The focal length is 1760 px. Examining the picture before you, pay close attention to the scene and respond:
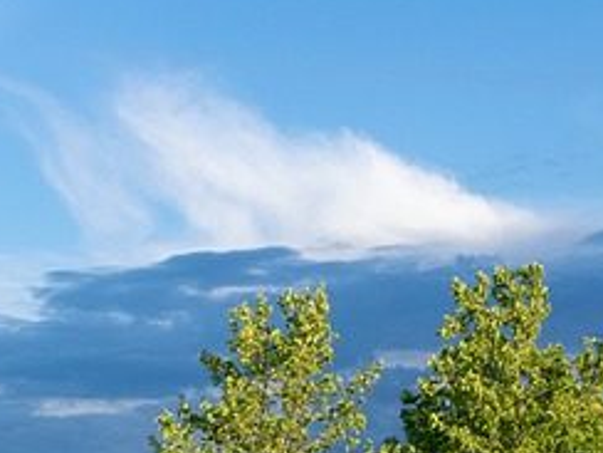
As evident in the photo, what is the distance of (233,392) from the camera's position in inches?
1670

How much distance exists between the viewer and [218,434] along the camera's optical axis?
4251 cm

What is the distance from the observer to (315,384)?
42.9 meters

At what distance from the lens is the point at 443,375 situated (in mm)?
53367

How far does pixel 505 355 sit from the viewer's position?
5265 centimetres

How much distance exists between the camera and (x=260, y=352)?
42936 mm

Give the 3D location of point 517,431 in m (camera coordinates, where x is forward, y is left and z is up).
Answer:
(52.19, -6.38, -6.07)

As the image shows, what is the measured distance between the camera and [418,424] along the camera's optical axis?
179ft

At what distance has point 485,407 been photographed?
51.7 m

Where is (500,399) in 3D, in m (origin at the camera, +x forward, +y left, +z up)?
(51.90, -5.84, -5.10)

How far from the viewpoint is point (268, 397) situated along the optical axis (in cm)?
4287
